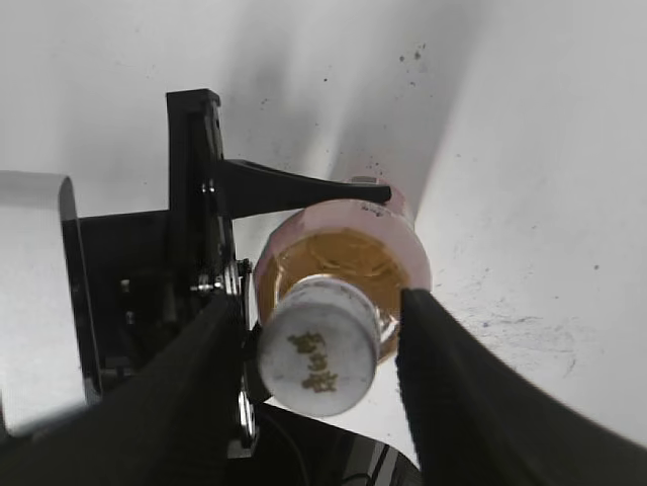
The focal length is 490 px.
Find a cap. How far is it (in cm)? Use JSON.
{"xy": [318, 350], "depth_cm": 11.6}
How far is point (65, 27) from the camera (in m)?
0.34
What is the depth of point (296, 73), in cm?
32.1
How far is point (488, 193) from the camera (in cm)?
31.8
